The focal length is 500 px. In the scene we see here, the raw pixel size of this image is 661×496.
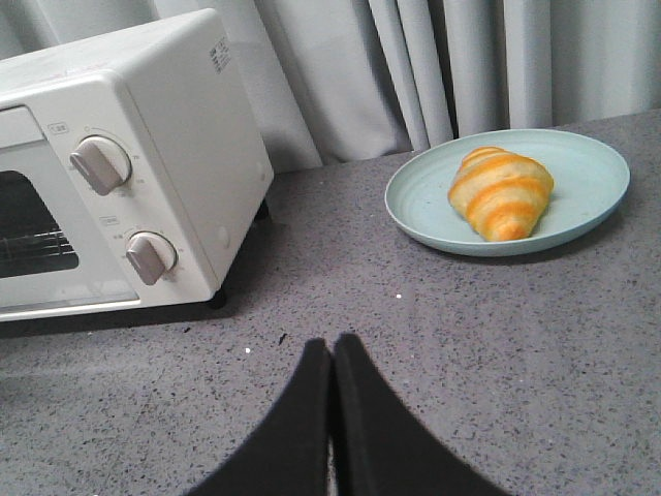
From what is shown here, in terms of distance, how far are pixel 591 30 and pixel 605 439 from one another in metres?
0.449

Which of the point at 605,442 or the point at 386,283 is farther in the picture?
the point at 386,283

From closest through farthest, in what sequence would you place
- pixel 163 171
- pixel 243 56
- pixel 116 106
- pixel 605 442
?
pixel 605 442 < pixel 116 106 < pixel 163 171 < pixel 243 56

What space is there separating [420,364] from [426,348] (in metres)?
0.014

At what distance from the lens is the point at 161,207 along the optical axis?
356mm

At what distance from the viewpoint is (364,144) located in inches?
25.23

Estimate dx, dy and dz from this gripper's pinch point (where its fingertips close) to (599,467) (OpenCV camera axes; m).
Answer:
(0.129, 0.081, 0.132)

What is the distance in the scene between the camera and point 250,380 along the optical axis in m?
0.355

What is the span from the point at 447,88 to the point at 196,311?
0.375 metres

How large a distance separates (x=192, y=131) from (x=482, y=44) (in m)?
0.331

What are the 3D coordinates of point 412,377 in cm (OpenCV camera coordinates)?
(5.0, 8.9, 32.3)

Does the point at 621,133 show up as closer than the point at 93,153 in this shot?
No

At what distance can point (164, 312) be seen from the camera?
1.472ft

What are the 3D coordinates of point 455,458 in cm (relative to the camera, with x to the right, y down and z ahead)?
(1.6, 3.0, 6.8)

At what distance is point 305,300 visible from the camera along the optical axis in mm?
416

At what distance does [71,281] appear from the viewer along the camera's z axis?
0.414 meters

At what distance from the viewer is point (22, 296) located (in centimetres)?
43.2

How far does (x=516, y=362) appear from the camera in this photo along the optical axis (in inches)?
12.35

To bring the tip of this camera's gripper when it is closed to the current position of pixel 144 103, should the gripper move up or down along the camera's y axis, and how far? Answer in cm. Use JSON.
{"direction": "up", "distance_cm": 11.9}

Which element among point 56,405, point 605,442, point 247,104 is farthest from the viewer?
point 247,104

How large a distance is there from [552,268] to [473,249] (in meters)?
0.057

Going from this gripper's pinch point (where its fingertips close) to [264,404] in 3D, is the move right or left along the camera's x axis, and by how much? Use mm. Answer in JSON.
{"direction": "left", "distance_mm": 47}

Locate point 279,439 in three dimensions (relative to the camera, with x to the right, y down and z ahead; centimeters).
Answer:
(-0.8, 2.9, 7.4)

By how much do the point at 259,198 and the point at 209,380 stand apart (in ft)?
0.659

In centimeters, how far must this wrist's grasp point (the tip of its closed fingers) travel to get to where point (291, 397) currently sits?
3.2

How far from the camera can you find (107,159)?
334mm

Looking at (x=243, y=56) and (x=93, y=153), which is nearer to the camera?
(x=93, y=153)
